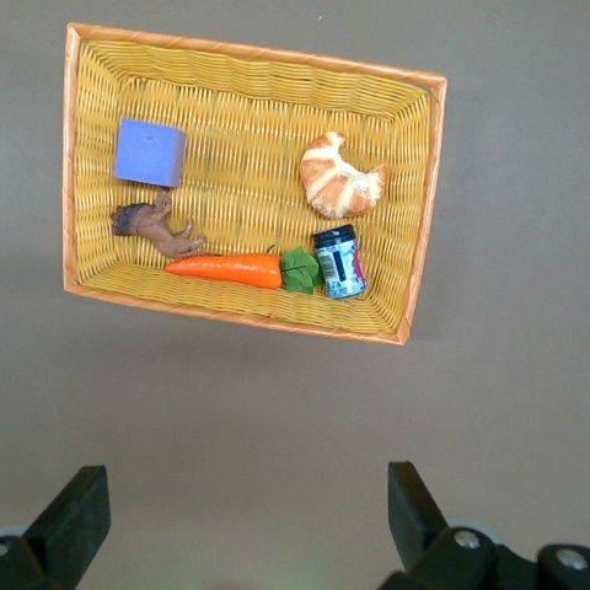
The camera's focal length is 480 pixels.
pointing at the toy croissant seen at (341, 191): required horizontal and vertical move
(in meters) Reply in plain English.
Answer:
Adjust 0.079 m to the right and 0.133 m up.
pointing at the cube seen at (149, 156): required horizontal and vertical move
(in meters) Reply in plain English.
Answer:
Adjust 0.128 m to the left and 0.169 m up.
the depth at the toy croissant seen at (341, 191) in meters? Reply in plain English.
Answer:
0.520 m or so.
